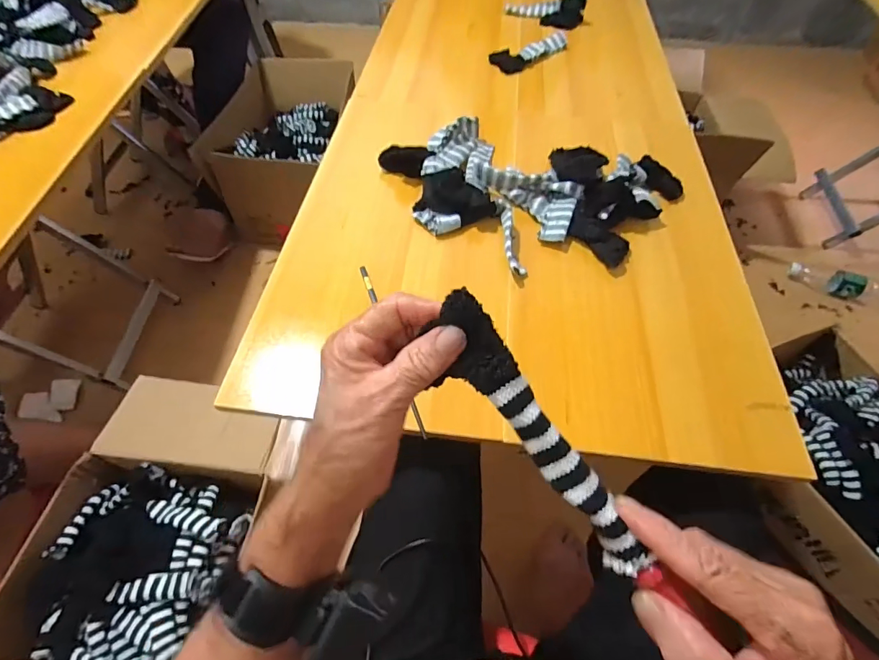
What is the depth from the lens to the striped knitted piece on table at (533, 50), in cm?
87.0
